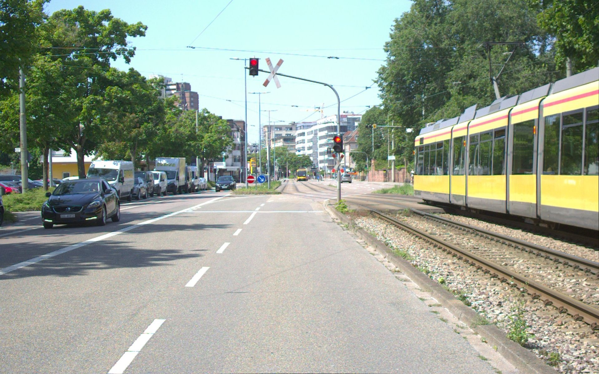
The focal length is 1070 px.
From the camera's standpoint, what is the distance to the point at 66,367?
8242mm

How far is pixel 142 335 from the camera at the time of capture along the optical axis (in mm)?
9788

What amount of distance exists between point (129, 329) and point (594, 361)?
171 inches

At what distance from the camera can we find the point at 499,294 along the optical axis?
1343 centimetres

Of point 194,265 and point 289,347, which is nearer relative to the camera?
point 289,347

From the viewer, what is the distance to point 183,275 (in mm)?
15595

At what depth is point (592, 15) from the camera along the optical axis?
124ft

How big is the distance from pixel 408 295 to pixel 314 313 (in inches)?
80.6

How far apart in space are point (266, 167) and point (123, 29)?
16.9 metres

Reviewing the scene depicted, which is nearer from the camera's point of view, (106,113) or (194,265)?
(194,265)

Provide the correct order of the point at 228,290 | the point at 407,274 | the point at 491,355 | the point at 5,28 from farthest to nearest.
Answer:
the point at 5,28 → the point at 407,274 → the point at 228,290 → the point at 491,355

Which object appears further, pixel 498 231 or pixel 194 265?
pixel 498 231

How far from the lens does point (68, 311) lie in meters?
11.7

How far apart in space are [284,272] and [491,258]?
4984 mm

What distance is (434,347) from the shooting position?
9.09 meters

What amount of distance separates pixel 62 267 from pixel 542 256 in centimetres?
867

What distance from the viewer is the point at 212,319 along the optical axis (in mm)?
11034

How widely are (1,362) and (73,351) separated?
684 millimetres

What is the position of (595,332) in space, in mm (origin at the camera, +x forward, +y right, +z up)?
(10288, 2866, -1428)

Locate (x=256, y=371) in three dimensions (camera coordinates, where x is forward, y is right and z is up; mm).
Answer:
(8057, -306, -1410)

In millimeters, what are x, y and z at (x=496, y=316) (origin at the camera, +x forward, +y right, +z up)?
(11020, 2054, -1370)

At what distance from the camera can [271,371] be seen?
26.2 feet

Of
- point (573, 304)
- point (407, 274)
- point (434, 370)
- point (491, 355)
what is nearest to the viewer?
point (434, 370)
